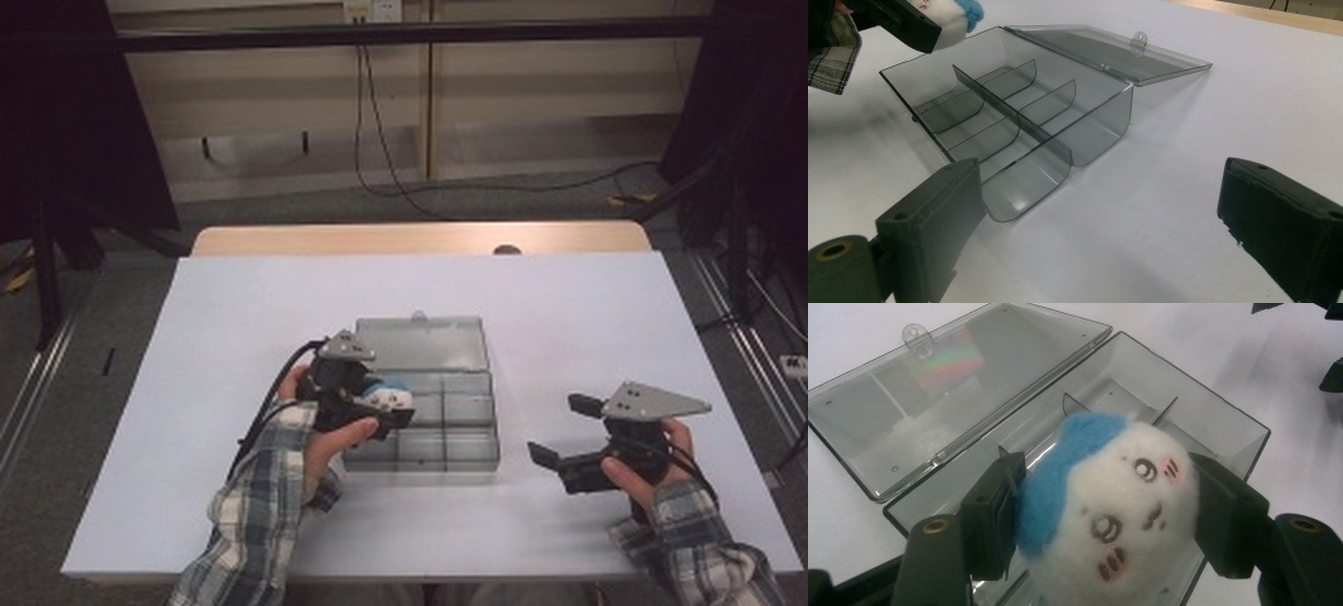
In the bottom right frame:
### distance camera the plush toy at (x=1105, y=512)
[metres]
0.065

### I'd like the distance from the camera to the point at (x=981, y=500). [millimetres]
68

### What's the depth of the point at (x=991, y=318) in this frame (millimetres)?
244

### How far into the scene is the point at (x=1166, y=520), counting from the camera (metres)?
0.068

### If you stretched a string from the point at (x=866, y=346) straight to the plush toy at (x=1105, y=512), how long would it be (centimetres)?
23.7

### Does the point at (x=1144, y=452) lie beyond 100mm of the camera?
no

